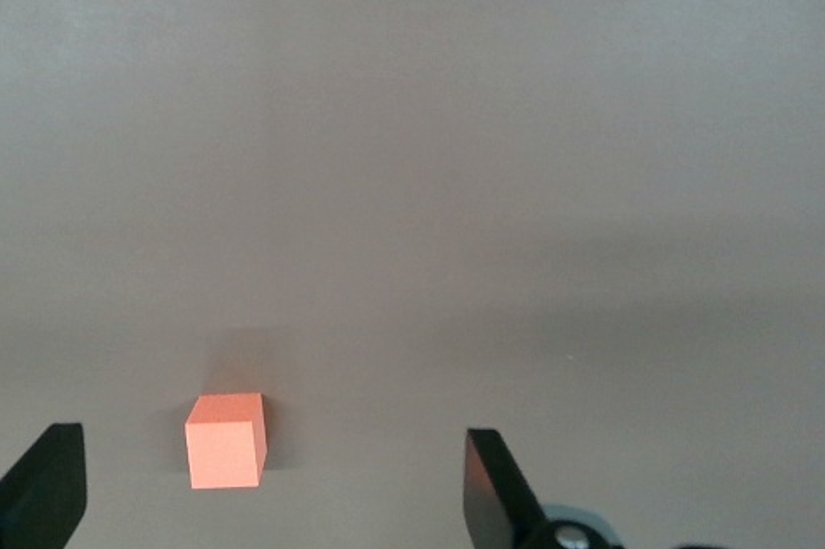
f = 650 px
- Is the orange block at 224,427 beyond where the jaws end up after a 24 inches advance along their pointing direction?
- no
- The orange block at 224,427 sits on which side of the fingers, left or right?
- left
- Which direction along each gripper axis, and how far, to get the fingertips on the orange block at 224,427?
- left: 2.9 inches; down: 7.2 inches; forward: 15.3 inches
